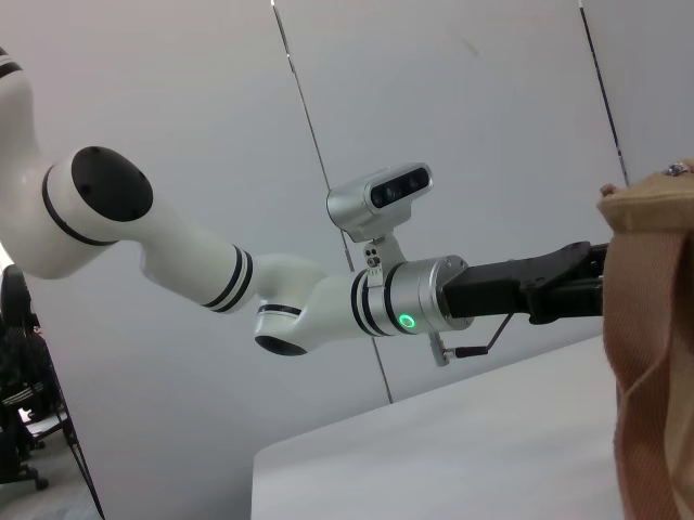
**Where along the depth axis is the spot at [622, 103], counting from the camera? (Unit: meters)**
Around 0.937 meters.

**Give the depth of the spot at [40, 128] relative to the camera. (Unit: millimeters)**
Around 841 millimeters.

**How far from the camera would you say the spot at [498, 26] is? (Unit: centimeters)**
Around 91.4 centimeters.

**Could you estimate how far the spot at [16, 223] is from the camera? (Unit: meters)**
Around 0.506 meters.

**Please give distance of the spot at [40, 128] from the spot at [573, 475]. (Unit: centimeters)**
Around 73.5 centimeters.

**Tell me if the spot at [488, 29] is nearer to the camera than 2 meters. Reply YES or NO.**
YES.

